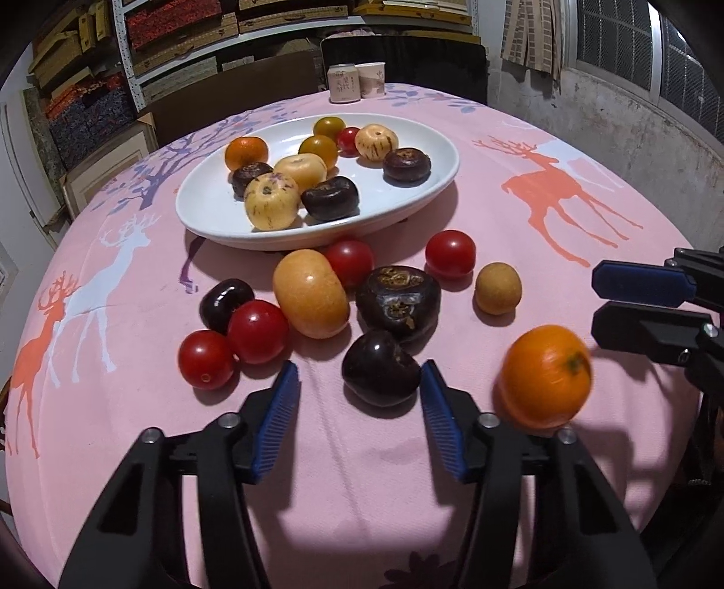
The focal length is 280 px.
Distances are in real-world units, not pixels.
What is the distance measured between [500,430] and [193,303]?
185mm

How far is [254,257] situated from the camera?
18.8cm

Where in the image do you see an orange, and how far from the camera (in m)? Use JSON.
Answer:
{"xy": [545, 376], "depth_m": 0.085}

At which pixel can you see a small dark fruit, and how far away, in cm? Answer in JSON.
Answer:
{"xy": [380, 369], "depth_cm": 10.5}

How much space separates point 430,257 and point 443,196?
98 millimetres

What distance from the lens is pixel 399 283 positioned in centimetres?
13.4

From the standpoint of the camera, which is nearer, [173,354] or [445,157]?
[173,354]

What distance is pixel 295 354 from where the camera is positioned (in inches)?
5.44

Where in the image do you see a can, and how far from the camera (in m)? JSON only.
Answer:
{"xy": [344, 84], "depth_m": 0.453}

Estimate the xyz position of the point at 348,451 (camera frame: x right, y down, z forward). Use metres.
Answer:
(-0.004, 0.065, 0.106)

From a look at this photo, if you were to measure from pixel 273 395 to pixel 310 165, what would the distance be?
0.17 m

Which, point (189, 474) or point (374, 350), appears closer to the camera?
point (189, 474)

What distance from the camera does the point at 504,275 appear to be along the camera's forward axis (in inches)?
5.16

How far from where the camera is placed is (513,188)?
0.23 metres

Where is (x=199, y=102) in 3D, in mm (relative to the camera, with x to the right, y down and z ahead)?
(-751, -930, 912)

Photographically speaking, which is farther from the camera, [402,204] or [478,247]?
[478,247]

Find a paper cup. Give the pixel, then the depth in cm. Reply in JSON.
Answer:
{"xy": [372, 79], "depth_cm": 47.0}

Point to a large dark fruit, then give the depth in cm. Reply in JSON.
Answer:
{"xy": [398, 301], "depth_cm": 12.6}

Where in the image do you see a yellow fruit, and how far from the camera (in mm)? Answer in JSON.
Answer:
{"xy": [310, 293], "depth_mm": 119}

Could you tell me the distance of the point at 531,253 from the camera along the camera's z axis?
170 millimetres

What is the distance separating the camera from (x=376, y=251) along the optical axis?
0.595 feet

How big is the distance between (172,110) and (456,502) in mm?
1557

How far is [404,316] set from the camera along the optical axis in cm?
12.2
